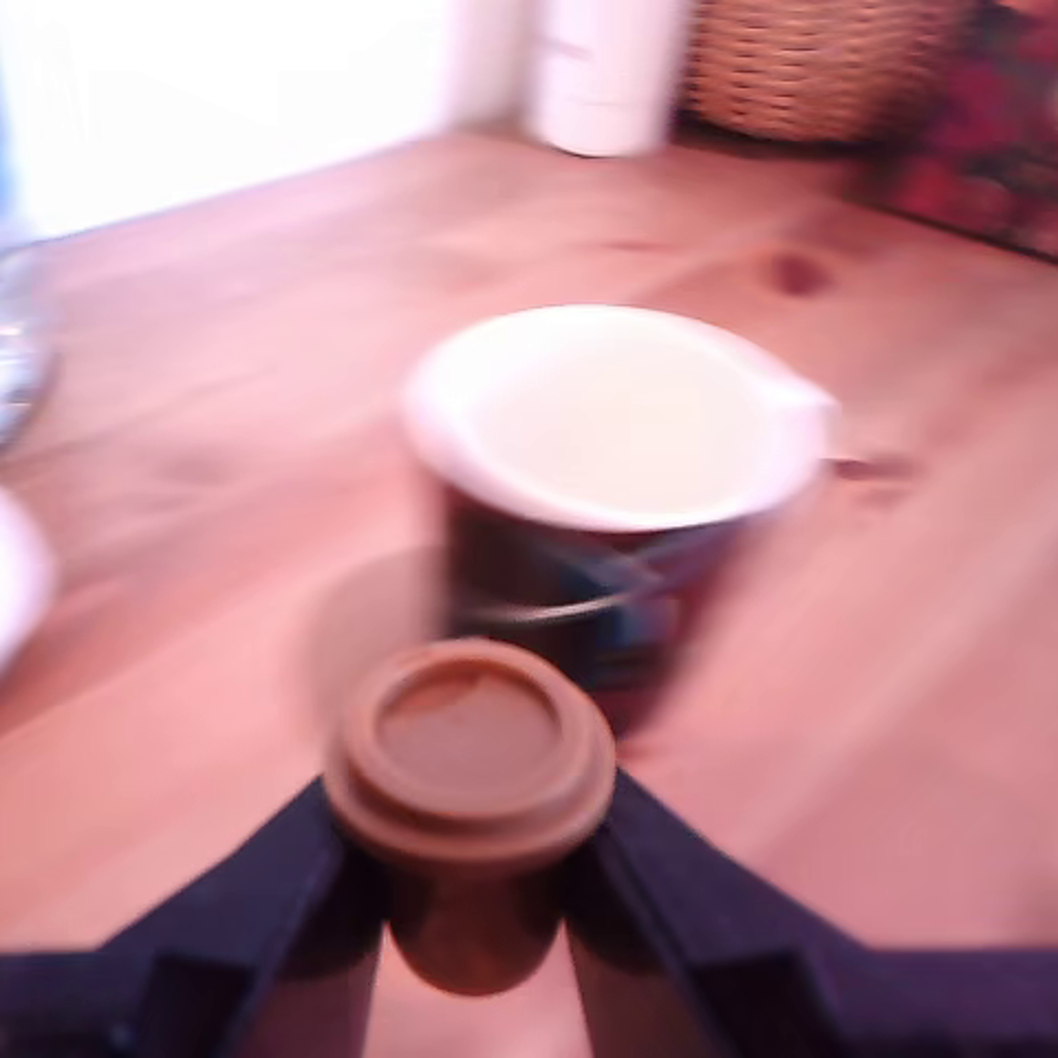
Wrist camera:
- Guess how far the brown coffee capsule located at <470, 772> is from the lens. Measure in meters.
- About 0.099 m.
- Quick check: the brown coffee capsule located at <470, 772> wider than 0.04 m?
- No.
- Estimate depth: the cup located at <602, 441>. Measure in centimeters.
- About 25.2 cm.
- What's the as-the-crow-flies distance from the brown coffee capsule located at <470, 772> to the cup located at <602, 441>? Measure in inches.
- About 6.5 in.
